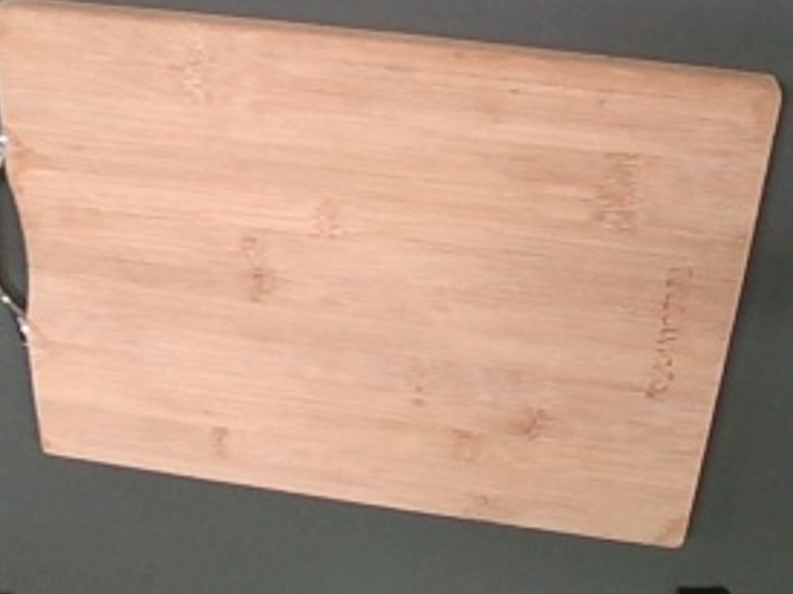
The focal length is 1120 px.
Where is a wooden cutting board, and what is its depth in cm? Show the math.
Location: (408, 272)
Endpoints: (25, 231), (732, 312)
Span in pixels = √((732 − 25)² + (312 − 231)²) = 712 px
True span ≈ 32.4 cm
Depth = focal length × true span ÷ span in pixels = 1120 × 32.4 ÷ 712 = 51.0 cm
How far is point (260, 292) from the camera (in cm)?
51.7
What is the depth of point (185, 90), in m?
0.48
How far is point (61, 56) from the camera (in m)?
0.48
